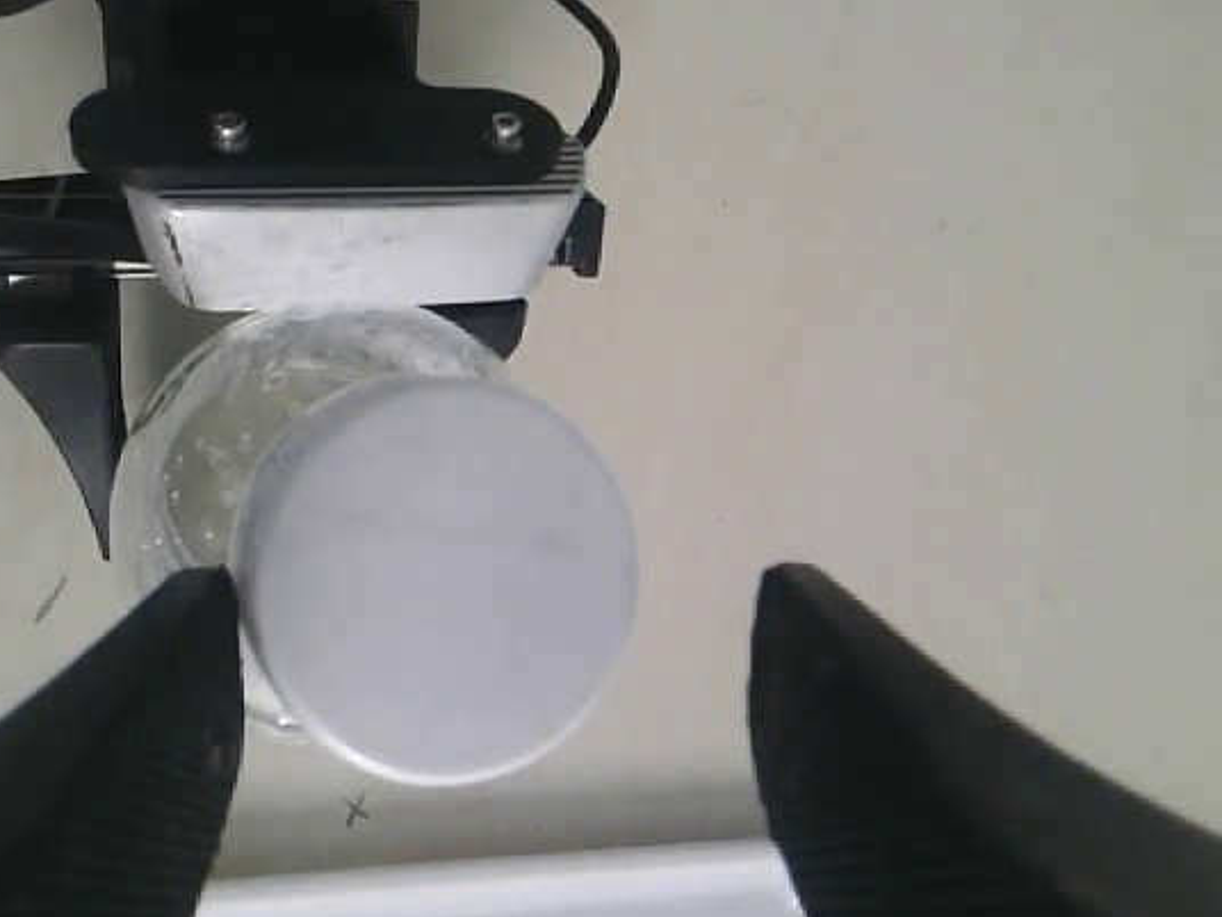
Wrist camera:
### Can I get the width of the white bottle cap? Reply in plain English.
About 1.5 inches across.

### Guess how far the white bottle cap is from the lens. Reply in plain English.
4.2 inches from the camera.

